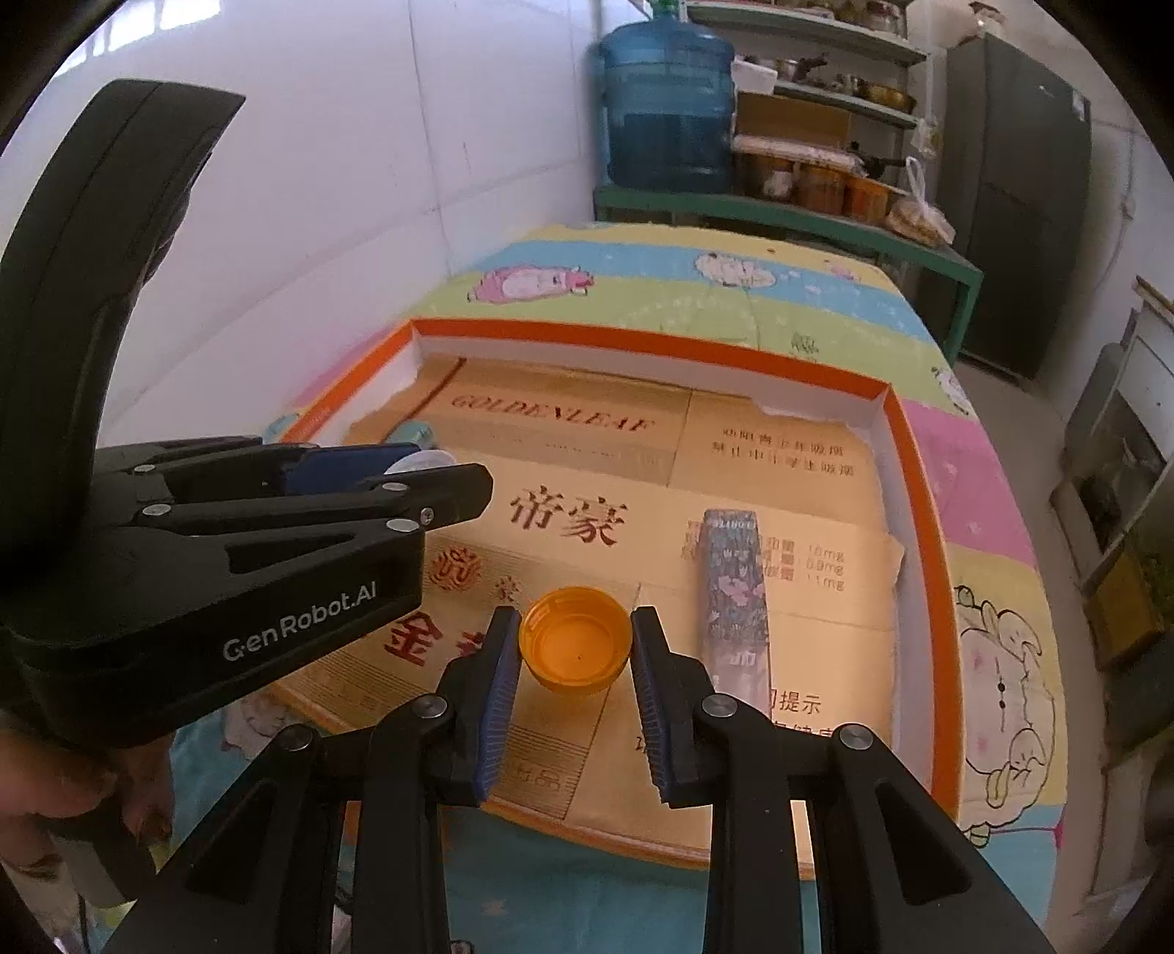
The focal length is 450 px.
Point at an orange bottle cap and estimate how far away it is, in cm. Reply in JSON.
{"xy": [577, 650], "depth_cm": 11.4}
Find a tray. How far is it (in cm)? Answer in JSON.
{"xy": [910, 456], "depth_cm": 16.6}
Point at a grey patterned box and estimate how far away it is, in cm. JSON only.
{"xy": [731, 591], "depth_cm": 13.6}
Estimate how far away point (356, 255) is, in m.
0.31
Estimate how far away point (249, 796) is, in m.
0.04
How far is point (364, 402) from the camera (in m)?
0.25
